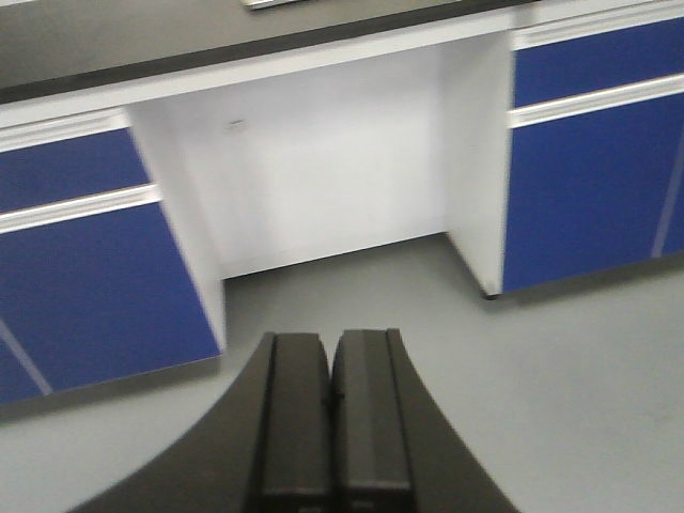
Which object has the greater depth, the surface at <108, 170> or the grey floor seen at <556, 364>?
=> grey floor seen at <556, 364>
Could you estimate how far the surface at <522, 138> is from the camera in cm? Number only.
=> 99.2
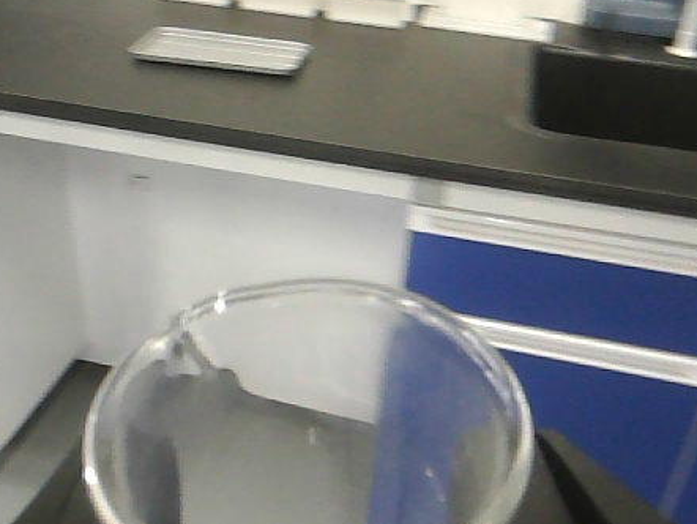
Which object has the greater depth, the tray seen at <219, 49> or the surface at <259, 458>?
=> tray seen at <219, 49>
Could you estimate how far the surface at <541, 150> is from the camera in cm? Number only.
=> 92.8
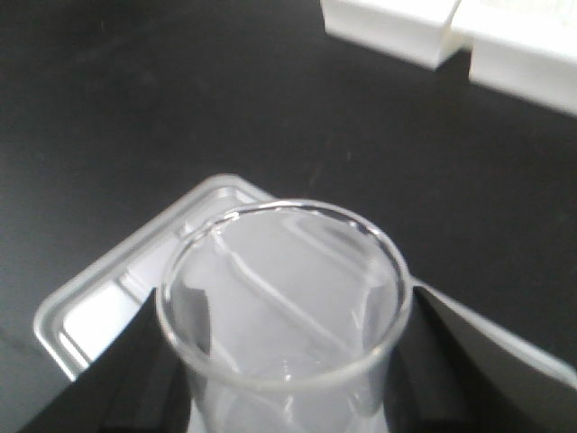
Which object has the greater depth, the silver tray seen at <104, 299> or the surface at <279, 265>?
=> silver tray seen at <104, 299>
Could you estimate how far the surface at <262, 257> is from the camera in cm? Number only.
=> 12.9
